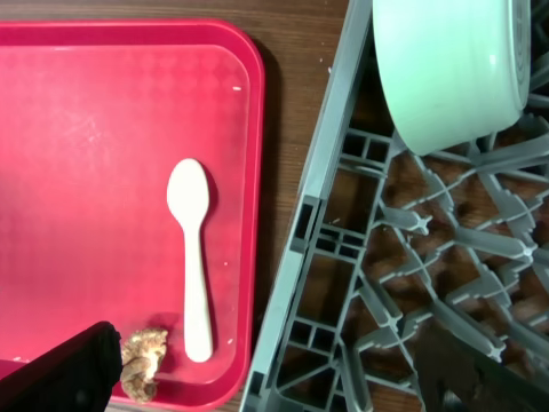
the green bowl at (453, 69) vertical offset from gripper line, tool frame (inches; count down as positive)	-2.3
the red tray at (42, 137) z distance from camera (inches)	12.2
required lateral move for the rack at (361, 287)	right
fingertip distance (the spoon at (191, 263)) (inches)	8.1
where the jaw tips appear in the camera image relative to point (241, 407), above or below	above
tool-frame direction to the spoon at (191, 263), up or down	down
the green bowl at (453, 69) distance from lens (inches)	6.1
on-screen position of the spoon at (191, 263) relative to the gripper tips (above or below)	above
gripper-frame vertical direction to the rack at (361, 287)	down
